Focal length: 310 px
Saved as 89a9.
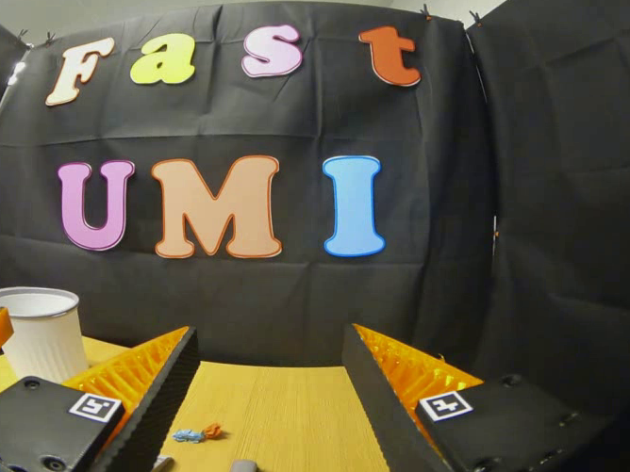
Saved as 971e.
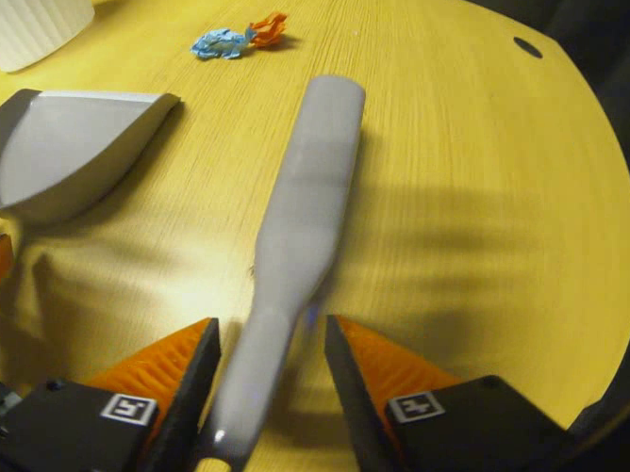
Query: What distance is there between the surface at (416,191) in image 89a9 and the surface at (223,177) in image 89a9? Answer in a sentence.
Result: The 3D distance between the surface at (416,191) in image 89a9 and the surface at (223,177) in image 89a9 comes to 0.491 m.
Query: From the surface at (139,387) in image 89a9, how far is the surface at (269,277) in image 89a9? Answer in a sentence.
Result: As the crow flies, the surface at (139,387) in image 89a9 to the surface at (269,277) in image 89a9 is 0.670 m.
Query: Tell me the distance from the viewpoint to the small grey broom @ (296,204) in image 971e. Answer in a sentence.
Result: Relative to the camera, the small grey broom @ (296,204) in image 971e sits at a depth of 0.129 m.
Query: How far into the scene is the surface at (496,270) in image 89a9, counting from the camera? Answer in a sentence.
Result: The depth of the surface at (496,270) in image 89a9 is 0.789 m.
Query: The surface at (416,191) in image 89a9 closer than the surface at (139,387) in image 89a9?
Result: Nope.
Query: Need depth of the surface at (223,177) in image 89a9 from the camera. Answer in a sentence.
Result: The image puts the surface at (223,177) in image 89a9 at a depth of 0.737 m.
